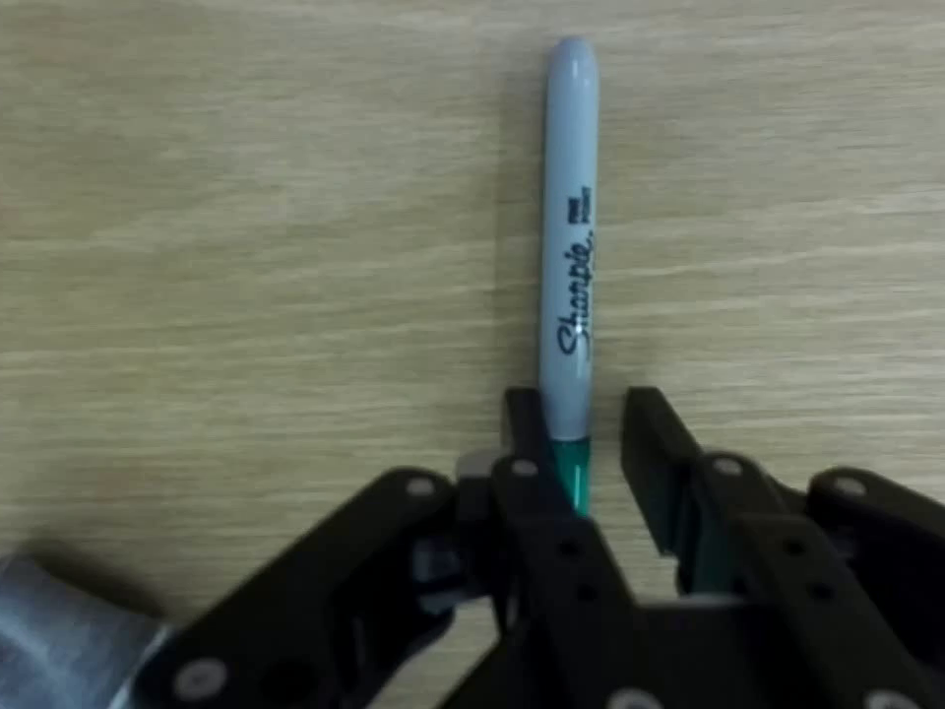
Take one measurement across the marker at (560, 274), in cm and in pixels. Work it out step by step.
Physical size ≈ 1.2 cm
Opposite edges: (541, 274), (594, 276)
Apparent size = √((594 − 541)² + (276 − 274)²) = 53 px
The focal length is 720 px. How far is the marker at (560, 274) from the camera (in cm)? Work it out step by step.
Depth = focal length × physical size ÷ apparent size = 720 × 1.2 ÷ 53 = 16.3 cm
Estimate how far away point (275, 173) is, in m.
0.165
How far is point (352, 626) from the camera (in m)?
0.097
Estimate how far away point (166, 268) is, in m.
0.171
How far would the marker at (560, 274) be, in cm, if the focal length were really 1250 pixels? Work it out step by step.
Depth = focal length × physical size ÷ apparent size = 1250 × 1.2 ÷ 53 = 28.3 cm
